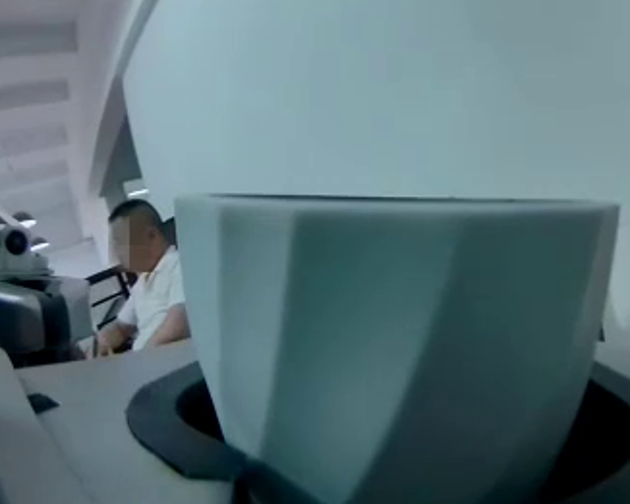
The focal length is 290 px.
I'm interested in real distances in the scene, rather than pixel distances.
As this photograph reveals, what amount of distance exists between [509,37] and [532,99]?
114 millimetres

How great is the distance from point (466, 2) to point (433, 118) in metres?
0.223

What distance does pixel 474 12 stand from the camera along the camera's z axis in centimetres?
32.7

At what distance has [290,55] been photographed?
629mm

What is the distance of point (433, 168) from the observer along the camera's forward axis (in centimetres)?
50.6

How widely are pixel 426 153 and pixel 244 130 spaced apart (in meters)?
0.588

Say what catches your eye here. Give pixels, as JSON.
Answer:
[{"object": "cup", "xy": [399, 360]}]

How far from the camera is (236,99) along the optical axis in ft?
2.733

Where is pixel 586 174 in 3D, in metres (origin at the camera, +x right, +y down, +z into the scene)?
(0.427, -0.103, 0.323)

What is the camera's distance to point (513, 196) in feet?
1.388

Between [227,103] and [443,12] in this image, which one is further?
[227,103]

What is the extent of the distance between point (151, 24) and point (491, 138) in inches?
62.95

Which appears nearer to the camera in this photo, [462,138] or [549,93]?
[549,93]

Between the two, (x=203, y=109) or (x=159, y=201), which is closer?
(x=203, y=109)

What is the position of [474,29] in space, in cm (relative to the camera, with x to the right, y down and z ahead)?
(25.0, -36.7, 34.1)

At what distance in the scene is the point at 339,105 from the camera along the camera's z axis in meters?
0.593

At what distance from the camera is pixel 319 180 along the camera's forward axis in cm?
72.0

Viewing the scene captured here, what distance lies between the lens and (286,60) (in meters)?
0.644
